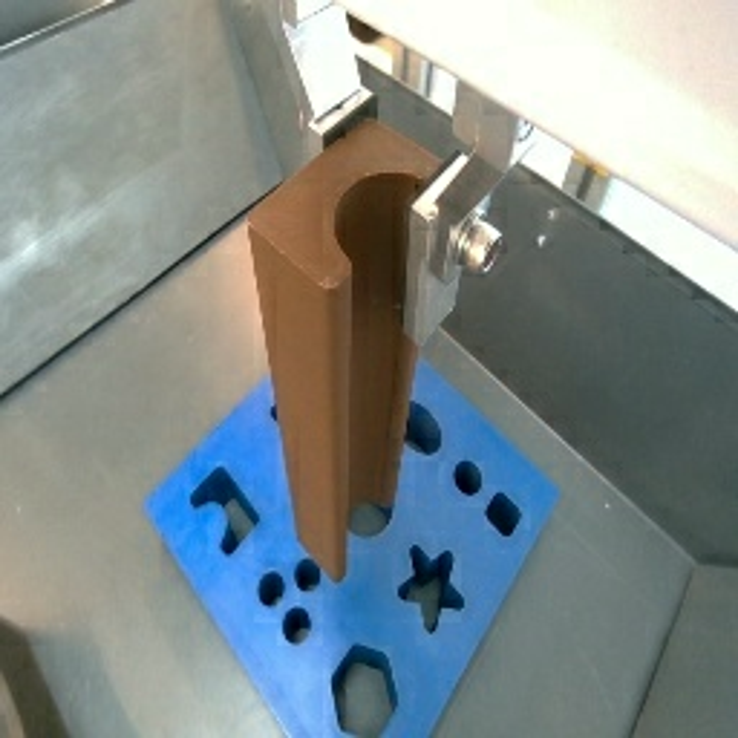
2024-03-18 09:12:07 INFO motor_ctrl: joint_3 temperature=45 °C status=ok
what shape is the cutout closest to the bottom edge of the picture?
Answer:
it's a hexagon, a bit stretched out.
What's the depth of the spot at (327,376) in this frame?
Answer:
0.121 m
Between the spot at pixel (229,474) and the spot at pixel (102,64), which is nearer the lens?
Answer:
the spot at pixel (229,474)
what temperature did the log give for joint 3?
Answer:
the log gave 45 °C for joint 3.
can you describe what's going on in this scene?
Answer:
metal gripper fingers are holding a tall brown block with a rounded groove down one side. below it, a blue board with cutouts of various shapes lies on a grey metal surface. grey metal panels surround the area.
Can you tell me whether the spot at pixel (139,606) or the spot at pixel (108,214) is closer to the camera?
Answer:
the spot at pixel (139,606)
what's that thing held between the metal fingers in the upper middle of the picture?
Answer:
it's a long brown block with a curved channel running down its side.
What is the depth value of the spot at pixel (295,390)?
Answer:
0.136 m
